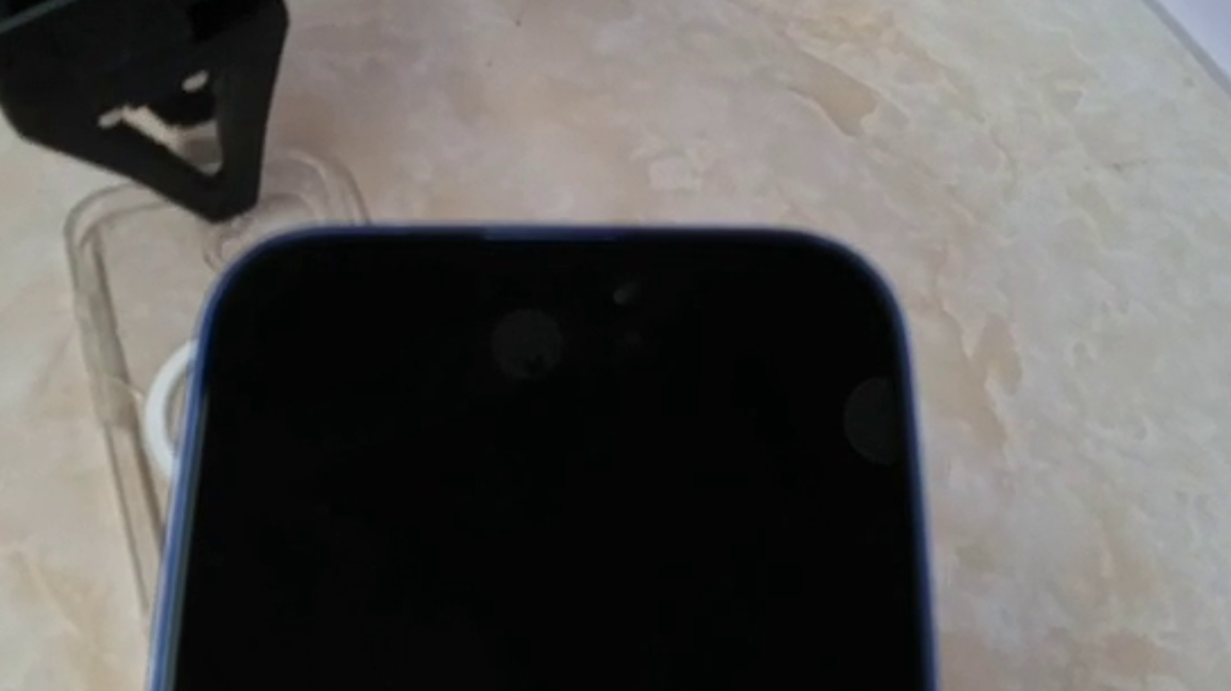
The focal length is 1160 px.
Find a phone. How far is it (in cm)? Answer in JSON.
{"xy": [545, 626], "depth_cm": 9.9}
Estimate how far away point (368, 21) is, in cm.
37.2
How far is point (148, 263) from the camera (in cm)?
30.9
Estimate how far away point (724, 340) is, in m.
0.108
